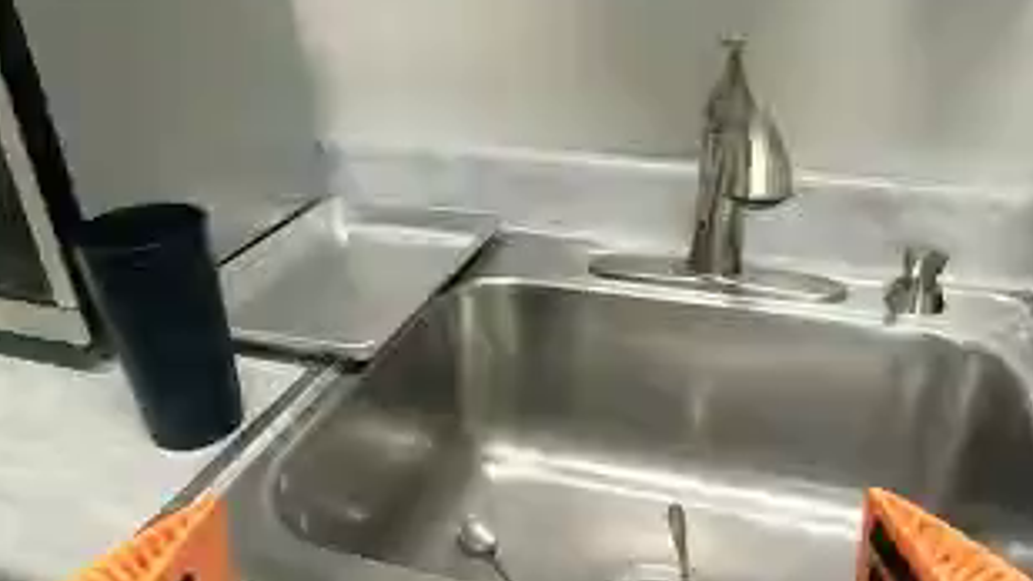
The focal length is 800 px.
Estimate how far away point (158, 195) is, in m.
0.70
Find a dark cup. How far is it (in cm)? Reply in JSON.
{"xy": [148, 252], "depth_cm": 51.4}
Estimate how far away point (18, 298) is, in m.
0.67
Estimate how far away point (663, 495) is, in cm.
83.1
